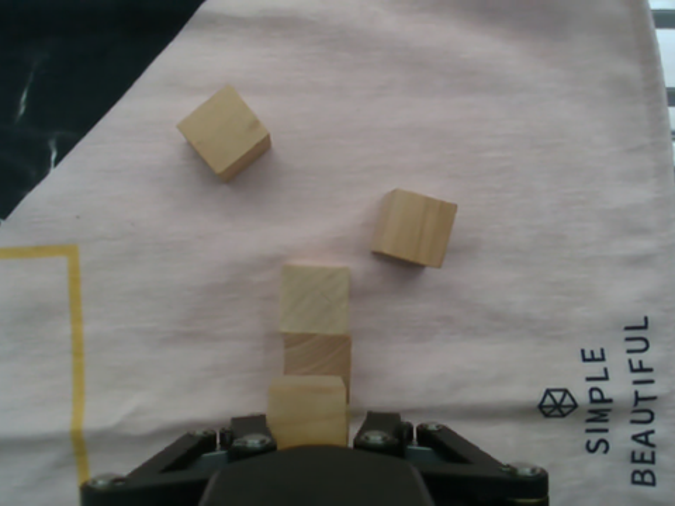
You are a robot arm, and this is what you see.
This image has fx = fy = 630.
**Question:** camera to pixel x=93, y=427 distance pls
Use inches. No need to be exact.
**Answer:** 12 in

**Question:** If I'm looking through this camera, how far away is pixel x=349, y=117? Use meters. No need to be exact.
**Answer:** 0.31 m

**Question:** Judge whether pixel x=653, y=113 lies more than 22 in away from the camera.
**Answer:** nope

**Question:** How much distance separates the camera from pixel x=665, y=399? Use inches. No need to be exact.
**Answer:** 12 in

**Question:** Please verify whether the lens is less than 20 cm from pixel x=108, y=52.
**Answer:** nope

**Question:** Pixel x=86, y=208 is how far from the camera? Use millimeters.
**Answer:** 301 mm

